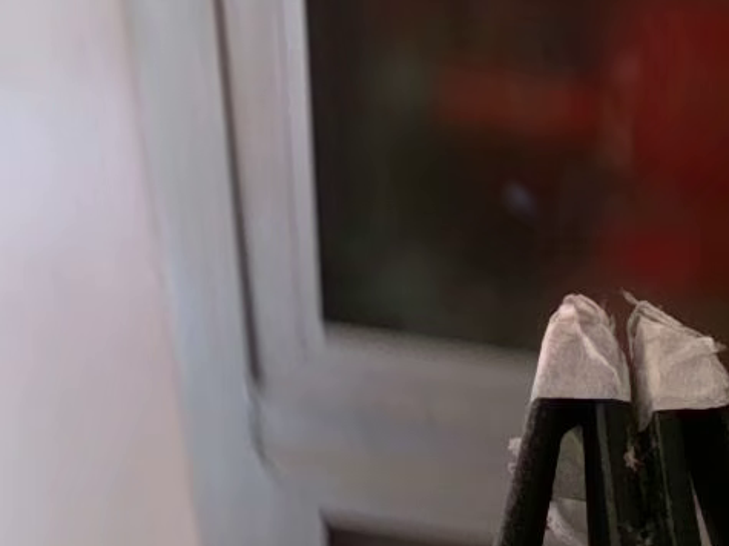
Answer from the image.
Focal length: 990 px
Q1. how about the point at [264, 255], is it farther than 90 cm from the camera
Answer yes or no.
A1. no

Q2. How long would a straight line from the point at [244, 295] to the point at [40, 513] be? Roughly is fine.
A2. In the real scene, the point at [244, 295] and the point at [40, 513] are separated by 54 cm, point to point.

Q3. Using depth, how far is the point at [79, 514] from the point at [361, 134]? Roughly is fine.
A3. Between the point at [79, 514] and the point at [361, 134], the distance is 61 cm.

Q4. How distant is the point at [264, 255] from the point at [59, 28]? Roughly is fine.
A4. Measured point to point, the point at [59, 28] and the point at [264, 255] are 31 cm apart.

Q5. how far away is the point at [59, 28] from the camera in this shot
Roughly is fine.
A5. The camera is separated from the point at [59, 28] by 70 cm.

